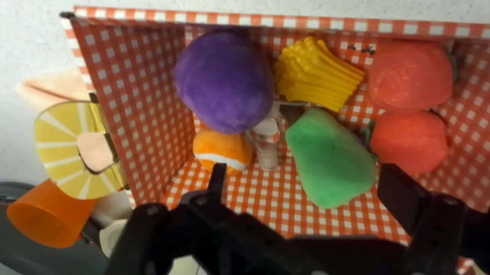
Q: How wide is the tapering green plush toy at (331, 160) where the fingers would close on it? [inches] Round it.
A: about 3 in
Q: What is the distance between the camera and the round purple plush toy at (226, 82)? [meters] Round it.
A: about 0.17 m
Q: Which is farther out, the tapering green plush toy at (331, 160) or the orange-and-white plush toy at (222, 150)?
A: the orange-and-white plush toy
